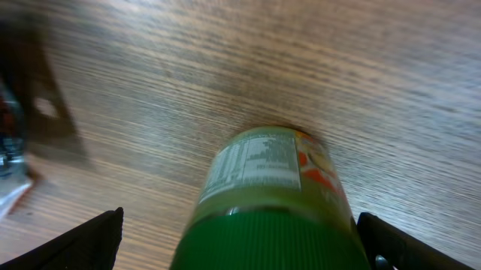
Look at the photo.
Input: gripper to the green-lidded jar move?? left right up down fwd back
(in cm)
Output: right: 1.0; up: 1.9; back: 1.8
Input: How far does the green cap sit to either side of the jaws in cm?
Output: right: 0.5
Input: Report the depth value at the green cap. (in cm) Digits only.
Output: 6.6
